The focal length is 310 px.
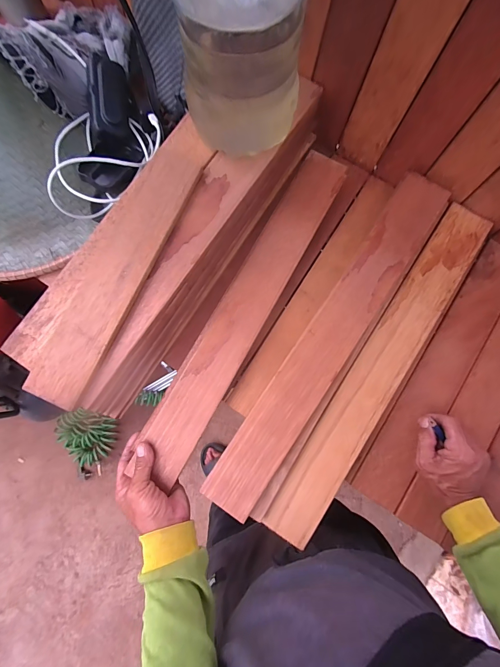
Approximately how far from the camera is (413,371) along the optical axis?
440 mm

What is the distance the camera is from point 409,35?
1.101 ft

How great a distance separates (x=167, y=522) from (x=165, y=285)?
0.28m

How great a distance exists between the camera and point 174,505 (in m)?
0.38

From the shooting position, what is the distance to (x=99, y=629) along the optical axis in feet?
3.80

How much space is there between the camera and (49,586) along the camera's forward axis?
1190 mm

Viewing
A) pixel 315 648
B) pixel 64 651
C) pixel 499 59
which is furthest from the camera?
pixel 64 651

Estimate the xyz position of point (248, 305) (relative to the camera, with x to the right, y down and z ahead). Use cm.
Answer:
(-0.2, -3.9, 43.2)

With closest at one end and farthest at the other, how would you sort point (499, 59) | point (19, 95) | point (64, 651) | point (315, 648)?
1. point (315, 648)
2. point (499, 59)
3. point (19, 95)
4. point (64, 651)

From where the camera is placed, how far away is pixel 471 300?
1.499 feet

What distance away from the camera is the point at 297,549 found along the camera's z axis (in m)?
0.38

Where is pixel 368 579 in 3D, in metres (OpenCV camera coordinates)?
(0.116, 0.242, 0.307)

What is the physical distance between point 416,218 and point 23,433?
153.9cm

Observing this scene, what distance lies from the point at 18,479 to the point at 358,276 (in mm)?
1495

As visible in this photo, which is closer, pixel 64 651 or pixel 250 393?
pixel 250 393

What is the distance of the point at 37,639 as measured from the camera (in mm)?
1155

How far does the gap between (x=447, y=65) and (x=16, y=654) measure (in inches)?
78.21

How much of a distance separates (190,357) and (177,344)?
3.0 centimetres

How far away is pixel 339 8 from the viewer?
34.9 centimetres

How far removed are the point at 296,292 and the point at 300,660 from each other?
38.3 centimetres

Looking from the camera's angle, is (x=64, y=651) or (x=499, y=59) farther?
(x=64, y=651)

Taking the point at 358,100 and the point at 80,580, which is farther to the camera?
the point at 80,580

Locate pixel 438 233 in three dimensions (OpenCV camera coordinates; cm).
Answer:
(27.0, -14.4, 44.8)
